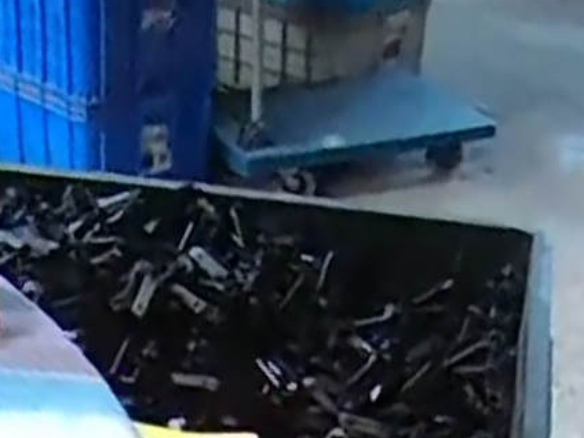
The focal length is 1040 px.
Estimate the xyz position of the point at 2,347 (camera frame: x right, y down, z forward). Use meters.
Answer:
(-0.129, 0.057, 0.462)

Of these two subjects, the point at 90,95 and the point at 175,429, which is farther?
the point at 90,95

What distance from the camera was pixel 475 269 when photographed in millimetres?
965

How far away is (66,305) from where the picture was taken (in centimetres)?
88.7

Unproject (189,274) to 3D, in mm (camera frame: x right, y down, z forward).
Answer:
(-95, 52, 964)

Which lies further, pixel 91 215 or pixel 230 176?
pixel 230 176

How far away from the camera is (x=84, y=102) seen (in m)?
2.349

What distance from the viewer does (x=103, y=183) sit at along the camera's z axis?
1.061m

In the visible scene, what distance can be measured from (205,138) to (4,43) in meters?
0.547

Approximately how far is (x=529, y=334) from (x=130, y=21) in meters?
1.672

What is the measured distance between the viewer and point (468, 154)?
2.906m

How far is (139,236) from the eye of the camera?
39.67 inches

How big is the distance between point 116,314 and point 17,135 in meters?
1.790

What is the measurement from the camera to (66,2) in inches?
92.07

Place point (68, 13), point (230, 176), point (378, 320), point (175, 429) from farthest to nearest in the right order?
point (230, 176)
point (68, 13)
point (378, 320)
point (175, 429)

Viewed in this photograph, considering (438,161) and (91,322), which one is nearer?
(91,322)

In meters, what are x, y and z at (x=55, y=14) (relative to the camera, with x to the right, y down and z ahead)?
(-0.545, -0.472, 2.373)

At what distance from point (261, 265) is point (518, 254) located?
0.241 m

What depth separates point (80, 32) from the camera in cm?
233.3

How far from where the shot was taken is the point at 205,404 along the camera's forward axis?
87.0 cm

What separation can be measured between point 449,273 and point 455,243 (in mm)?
29

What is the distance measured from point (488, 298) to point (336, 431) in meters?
0.200

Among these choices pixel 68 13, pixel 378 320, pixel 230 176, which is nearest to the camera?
pixel 378 320
